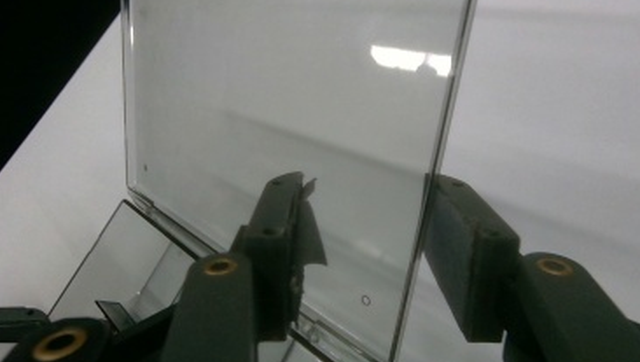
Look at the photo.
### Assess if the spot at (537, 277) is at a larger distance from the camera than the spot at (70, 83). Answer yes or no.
no

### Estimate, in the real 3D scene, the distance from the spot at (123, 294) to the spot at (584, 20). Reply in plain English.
~0.297 metres

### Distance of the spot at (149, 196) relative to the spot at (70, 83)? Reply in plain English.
It's about 0.353 metres.

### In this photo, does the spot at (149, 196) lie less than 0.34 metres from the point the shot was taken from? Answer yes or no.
yes

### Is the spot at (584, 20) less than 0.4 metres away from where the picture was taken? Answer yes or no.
yes

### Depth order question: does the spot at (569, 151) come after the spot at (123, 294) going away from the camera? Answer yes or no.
no

